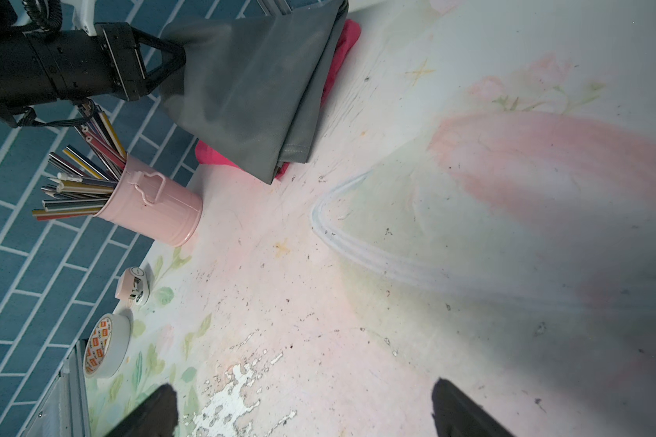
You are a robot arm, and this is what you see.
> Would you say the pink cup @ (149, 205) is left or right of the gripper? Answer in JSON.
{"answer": "left"}
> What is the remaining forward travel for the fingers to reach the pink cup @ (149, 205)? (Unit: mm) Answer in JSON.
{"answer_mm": 281}
